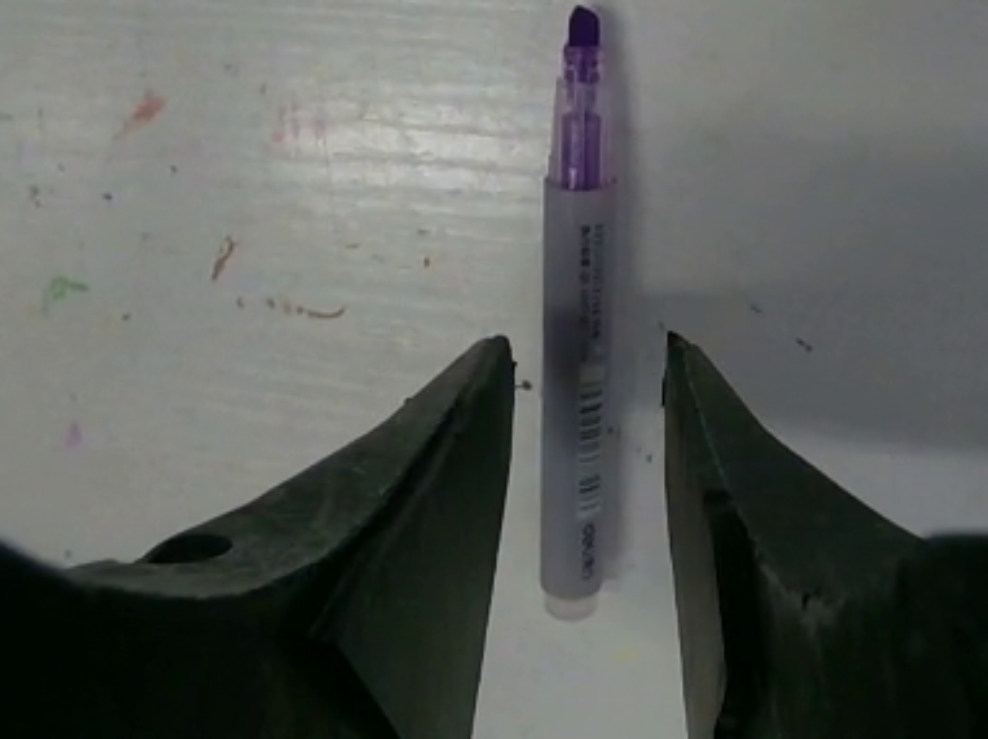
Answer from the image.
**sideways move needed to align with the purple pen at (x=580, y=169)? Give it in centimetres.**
left: 0.1 cm

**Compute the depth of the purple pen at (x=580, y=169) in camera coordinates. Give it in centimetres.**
15.6 cm

